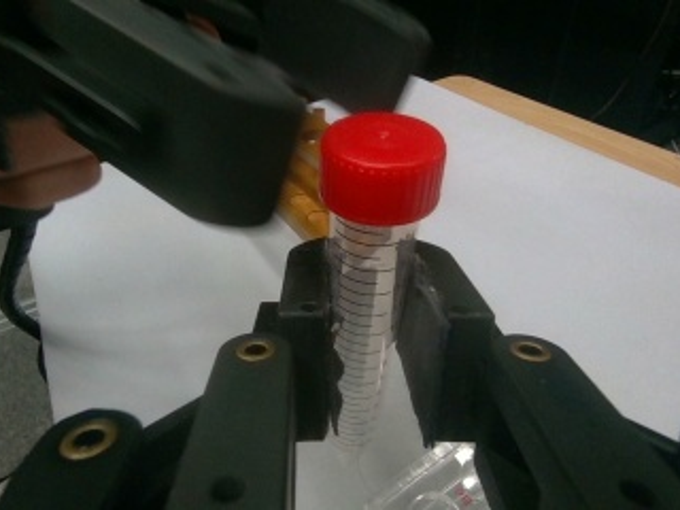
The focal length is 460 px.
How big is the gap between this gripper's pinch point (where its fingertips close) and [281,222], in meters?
0.285

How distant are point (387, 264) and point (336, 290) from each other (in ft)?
0.037

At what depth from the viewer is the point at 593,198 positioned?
15.72 inches

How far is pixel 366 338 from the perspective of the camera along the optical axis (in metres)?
0.088

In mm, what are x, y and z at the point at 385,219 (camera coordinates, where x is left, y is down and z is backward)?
(-7, -5, -71)

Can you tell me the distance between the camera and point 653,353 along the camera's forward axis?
0.278 metres

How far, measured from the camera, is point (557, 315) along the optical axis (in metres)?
0.303

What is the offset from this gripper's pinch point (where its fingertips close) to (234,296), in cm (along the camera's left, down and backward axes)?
(7.9, 2.3, -21.2)

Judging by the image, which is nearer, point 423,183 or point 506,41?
point 423,183

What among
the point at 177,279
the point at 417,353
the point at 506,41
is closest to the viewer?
the point at 417,353

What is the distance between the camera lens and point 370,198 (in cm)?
6.8

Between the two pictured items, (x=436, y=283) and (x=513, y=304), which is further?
(x=513, y=304)

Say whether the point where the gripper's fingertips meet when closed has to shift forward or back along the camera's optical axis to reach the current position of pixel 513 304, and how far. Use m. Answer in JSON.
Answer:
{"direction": "forward", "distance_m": 0.198}

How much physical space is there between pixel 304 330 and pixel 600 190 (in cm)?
41.4

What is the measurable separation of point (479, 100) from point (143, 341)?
1.687ft

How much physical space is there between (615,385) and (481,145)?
28.6 cm

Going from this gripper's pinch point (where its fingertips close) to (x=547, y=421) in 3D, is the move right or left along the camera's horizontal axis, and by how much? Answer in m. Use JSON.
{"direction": "right", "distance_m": 0.020}

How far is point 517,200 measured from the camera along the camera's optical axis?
15.84 inches

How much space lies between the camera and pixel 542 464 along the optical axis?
0.052m

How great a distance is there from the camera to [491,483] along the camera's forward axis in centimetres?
7.0

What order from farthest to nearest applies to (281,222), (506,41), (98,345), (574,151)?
1. (506,41)
2. (574,151)
3. (281,222)
4. (98,345)

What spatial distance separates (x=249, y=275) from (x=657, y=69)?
1535mm

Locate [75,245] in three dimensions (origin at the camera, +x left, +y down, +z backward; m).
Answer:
(0.222, -0.008, -0.376)

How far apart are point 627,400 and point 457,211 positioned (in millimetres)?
189

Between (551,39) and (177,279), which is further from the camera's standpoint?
(551,39)

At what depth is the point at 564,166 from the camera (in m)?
0.441

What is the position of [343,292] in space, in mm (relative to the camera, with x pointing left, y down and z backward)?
(0, 7, -84)
